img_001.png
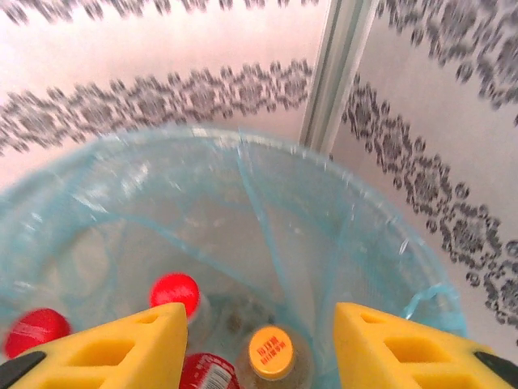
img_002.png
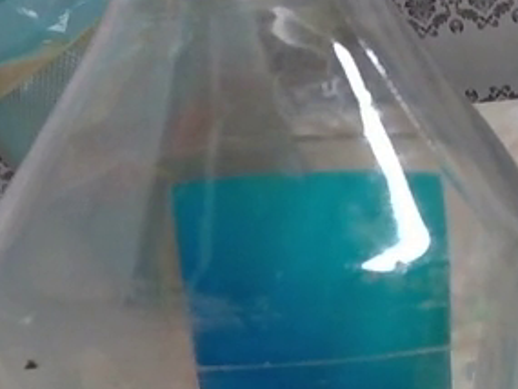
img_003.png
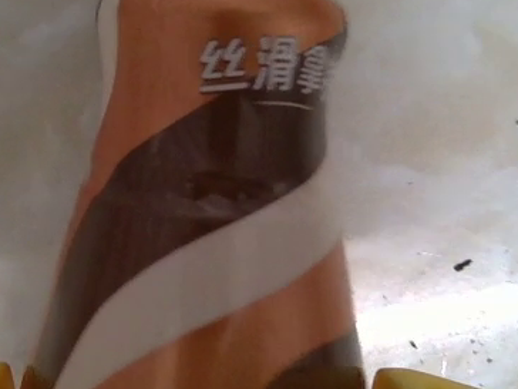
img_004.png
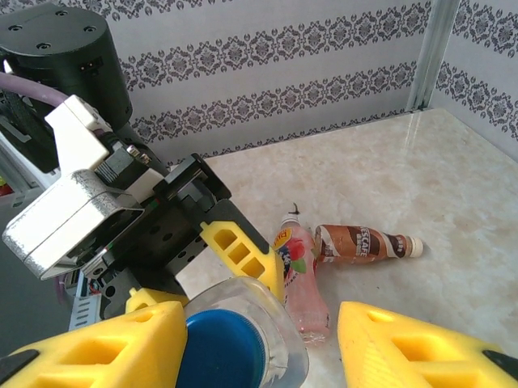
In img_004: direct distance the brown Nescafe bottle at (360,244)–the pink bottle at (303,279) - 11.0 centimetres
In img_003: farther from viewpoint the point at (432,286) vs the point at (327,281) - the point at (432,286)
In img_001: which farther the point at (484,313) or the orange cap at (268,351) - the point at (484,313)
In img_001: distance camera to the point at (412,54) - 28.9 centimetres
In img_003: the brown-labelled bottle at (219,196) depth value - 6.9 centimetres
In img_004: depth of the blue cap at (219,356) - 9.8 centimetres
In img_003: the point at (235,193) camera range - 7.0 centimetres
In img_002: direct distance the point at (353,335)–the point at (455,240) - 1.3 centimetres
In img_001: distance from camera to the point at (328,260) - 25.2 centimetres
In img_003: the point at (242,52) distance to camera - 7.0 centimetres
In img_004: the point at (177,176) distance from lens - 18.8 centimetres
